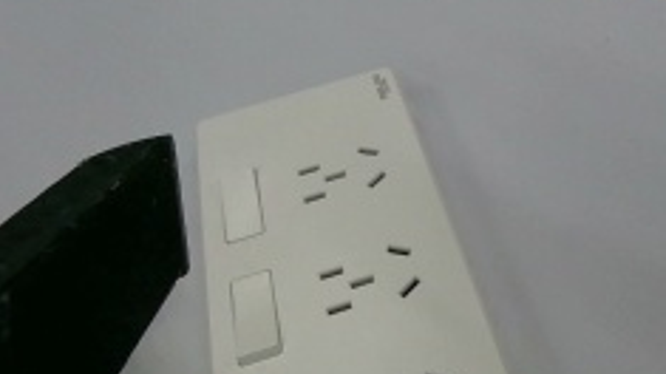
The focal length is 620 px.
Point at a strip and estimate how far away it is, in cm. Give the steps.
Pixel: (344, 287)
Edge pixels: (208, 279), (466, 261)
Span in the image = sqrt((466 - 208)^2 + (279 - 261)^2) = 259 px
Real span ≈ 8.6 cm
Distance from the camera = focal length * real span / span in the image = 620 * 8.6 / 259 = 20.6 cm
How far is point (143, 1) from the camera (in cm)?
35.2
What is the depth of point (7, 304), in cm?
5.8
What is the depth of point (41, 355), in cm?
6.2
